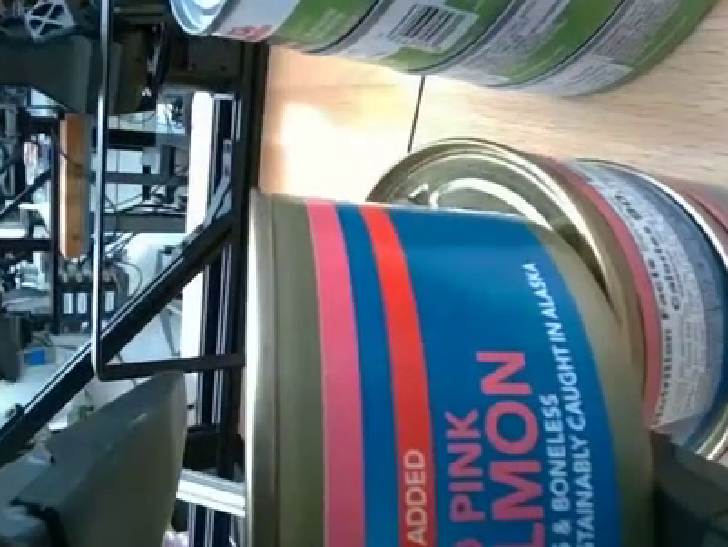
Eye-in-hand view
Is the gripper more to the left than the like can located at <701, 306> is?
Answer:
Yes.
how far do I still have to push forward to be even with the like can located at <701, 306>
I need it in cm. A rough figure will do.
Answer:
1 centimetre.
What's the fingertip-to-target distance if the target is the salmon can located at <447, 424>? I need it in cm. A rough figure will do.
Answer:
4 centimetres.
